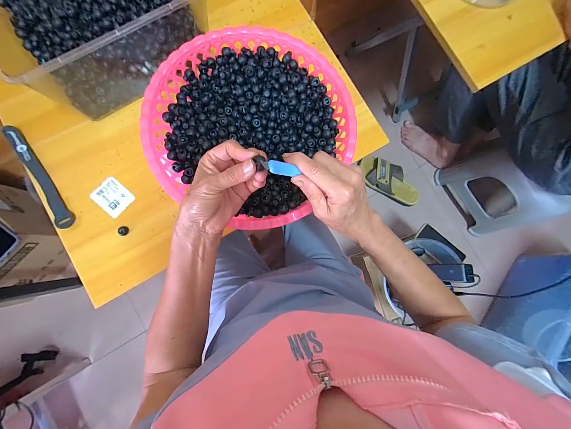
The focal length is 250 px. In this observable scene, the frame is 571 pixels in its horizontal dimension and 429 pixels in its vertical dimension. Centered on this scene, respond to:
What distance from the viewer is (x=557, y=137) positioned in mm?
601

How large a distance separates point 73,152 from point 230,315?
1.285 ft

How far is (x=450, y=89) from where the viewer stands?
2.686 feet

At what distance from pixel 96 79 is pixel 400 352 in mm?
570

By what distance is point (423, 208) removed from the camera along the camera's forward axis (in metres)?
1.119

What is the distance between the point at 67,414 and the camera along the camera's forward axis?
815 mm

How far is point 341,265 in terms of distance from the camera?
1.840 feet

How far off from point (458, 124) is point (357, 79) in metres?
0.497

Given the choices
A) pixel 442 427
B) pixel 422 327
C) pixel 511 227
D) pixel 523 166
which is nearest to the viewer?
pixel 442 427

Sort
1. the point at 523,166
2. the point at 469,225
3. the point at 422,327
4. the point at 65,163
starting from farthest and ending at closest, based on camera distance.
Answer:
1. the point at 469,225
2. the point at 523,166
3. the point at 65,163
4. the point at 422,327

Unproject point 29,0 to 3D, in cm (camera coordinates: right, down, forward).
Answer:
(-42.4, -35.4, 41.7)

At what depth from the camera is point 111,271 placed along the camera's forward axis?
41.3cm

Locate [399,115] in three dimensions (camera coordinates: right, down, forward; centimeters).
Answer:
(47.1, -41.0, 104.3)

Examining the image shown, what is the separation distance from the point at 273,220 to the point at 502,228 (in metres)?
0.973

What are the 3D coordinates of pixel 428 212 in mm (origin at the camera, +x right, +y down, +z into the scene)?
(629, -9, 1108)

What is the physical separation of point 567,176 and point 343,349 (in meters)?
0.792

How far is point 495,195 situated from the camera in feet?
3.383

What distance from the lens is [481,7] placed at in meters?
0.560

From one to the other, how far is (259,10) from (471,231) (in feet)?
3.385

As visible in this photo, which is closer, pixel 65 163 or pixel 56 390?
pixel 65 163

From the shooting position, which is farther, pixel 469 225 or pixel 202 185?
pixel 469 225

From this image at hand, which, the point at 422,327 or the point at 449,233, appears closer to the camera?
the point at 422,327

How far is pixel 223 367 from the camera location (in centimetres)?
22.9
